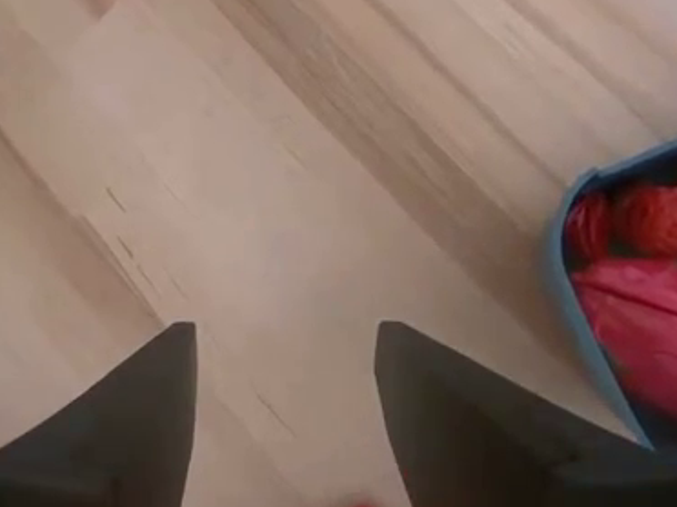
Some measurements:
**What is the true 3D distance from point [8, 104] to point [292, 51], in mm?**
Around 139 mm.

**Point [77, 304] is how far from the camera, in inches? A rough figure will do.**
I'd estimate 10 in.

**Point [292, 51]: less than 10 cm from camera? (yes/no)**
no

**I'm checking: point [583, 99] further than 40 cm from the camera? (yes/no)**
no

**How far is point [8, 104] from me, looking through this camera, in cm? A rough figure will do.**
It's roughly 26 cm from the lens.

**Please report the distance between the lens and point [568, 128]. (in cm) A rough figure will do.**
Roughly 25 cm.

